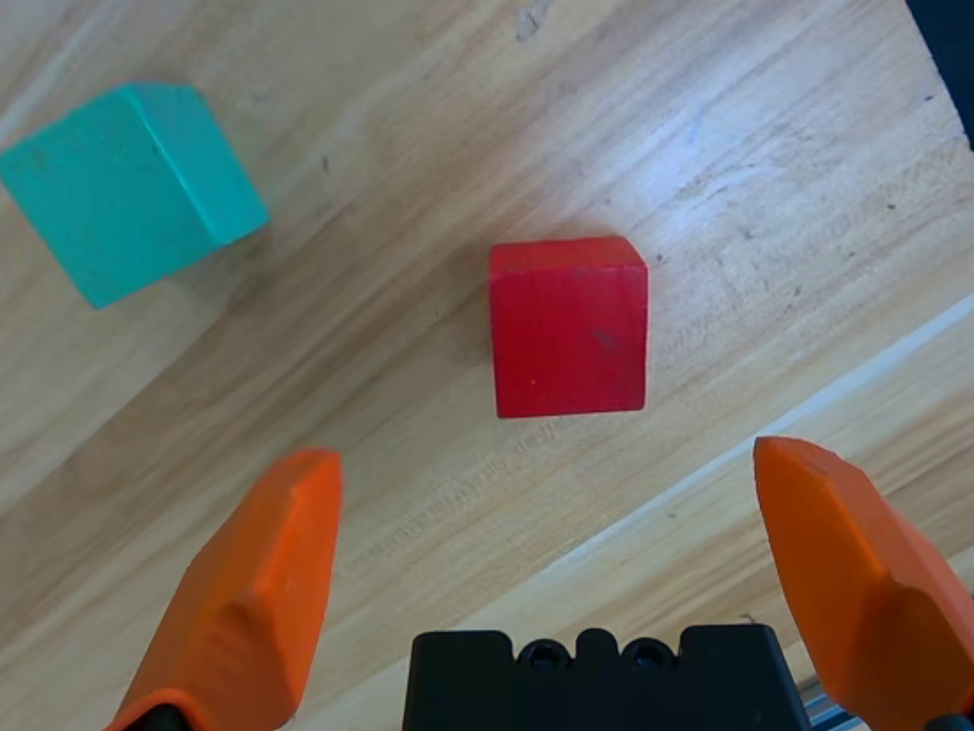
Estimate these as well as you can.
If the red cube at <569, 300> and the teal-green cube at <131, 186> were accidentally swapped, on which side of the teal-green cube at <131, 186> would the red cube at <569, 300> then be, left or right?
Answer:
left
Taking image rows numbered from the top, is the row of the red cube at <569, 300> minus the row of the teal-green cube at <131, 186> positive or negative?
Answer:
positive
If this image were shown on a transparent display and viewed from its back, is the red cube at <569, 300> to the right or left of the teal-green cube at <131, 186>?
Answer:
left
